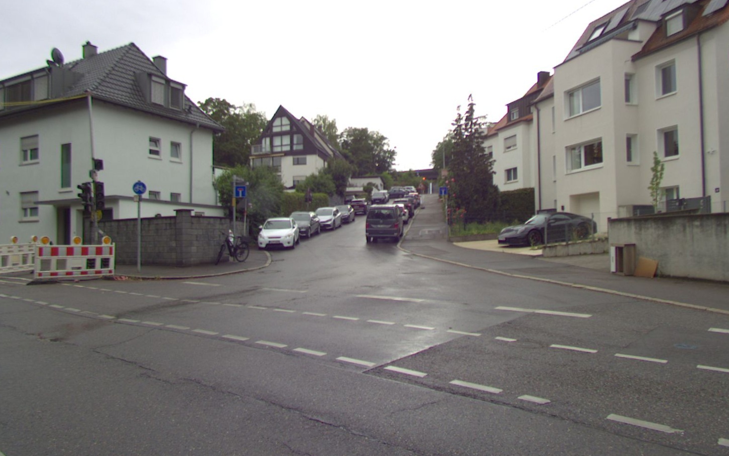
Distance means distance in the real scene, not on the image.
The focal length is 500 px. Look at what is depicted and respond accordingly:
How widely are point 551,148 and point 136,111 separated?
80.1ft

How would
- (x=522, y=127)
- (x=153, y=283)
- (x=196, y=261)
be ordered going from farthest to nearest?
(x=522, y=127) > (x=196, y=261) > (x=153, y=283)

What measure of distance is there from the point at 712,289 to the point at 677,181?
1563 cm

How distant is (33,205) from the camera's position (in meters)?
26.4

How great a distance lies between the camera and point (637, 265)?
1336 centimetres

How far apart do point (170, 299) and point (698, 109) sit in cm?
2314

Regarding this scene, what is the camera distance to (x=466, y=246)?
2436cm

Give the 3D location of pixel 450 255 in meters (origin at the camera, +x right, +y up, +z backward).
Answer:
(3.41, -1.09, -20.14)

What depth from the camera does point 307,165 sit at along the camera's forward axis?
68283 millimetres

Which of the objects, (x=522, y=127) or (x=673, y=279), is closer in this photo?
(x=673, y=279)

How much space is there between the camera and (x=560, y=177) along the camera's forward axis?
28860 millimetres

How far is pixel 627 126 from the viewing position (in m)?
25.3

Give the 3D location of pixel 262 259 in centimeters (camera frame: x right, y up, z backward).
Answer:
(-428, -129, -2109)

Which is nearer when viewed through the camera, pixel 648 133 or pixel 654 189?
pixel 654 189

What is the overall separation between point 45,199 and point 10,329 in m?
21.0

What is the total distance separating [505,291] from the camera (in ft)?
34.8

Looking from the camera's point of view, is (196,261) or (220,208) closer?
(196,261)

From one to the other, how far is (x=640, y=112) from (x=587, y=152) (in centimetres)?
435

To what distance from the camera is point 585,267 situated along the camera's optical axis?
1523 centimetres

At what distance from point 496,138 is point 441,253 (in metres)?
30.3

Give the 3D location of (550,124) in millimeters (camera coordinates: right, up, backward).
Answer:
(11772, 6375, -31954)

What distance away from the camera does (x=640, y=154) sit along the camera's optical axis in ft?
83.4

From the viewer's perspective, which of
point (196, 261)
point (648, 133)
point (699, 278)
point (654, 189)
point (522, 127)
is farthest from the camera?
point (522, 127)
